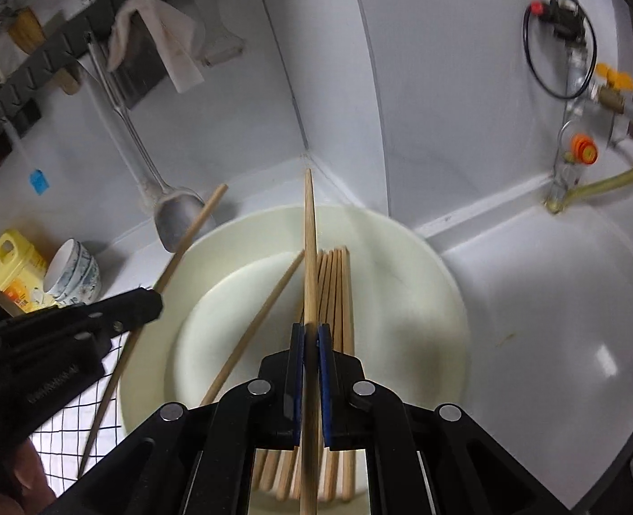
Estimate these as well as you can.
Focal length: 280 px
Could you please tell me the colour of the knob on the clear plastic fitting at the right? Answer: Orange-red
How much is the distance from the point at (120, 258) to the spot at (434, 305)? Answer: 53.2 cm.
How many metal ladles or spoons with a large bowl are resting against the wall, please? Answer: There is one large metal ladle or spoon.
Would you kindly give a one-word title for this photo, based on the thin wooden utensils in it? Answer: Chopsticks
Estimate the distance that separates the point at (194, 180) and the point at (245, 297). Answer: 25.8 cm.
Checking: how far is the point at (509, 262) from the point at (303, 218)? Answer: 24.5 cm.
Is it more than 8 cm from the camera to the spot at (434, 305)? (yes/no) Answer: Yes.
